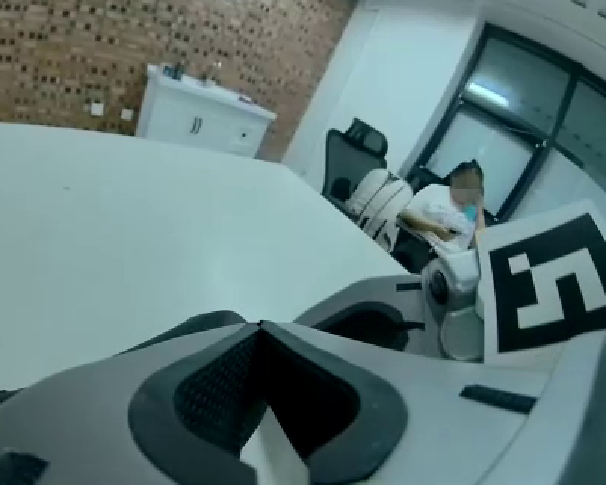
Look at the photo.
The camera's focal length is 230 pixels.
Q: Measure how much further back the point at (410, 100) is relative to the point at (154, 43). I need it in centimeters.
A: About 70 cm
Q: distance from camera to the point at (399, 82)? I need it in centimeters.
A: About 173 cm
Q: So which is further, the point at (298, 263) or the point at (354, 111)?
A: The point at (354, 111)
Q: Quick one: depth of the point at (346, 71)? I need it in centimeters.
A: About 200 cm
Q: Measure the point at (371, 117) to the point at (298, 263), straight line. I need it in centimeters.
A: About 215 cm
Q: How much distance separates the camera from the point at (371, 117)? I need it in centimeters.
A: About 195 cm
